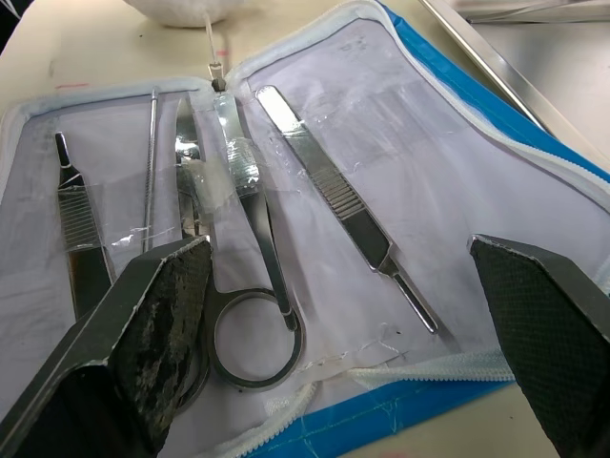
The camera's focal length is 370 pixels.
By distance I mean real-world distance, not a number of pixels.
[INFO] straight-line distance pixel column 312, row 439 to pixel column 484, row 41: 17 centimetres
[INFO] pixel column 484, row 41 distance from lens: 17 centimetres
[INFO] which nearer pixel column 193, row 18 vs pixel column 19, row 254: pixel column 19, row 254
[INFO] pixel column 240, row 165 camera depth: 12 centimetres
